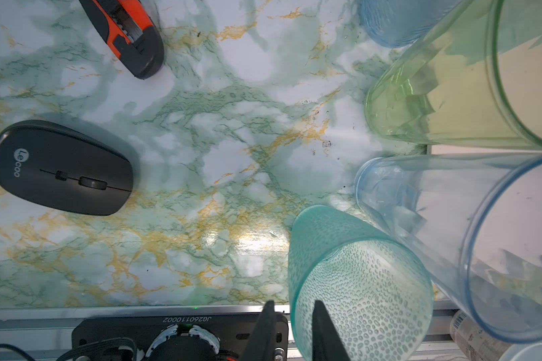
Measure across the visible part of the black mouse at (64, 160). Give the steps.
True size ≈ 5.9 cm
Edge pixels: (48, 206), (75, 131)
Size in pixels = √((75 − 48)² + (206 − 131)²) = 80 px
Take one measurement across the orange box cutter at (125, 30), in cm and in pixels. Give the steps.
True size ≈ 3.9 cm
Edge pixels: (106, 42), (148, 16)
Size in pixels = √((148 − 106)² + (42 − 16)²) = 49 px
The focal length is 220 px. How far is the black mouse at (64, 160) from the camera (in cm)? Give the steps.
Distance = focal length × true size / size in pixels = 220 × 5.9 / 80 = 16.2 cm
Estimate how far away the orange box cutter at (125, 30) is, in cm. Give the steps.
Distance = focal length × true size / size in pixels = 220 × 3.9 / 49 = 17.5 cm
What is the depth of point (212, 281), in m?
0.225
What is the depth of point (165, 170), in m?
0.207
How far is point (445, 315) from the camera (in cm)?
26.5
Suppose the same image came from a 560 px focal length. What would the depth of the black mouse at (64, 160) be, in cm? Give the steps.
Distance = focal length × true size / size in pixels = 560 × 5.9 / 80 = 41.3 cm
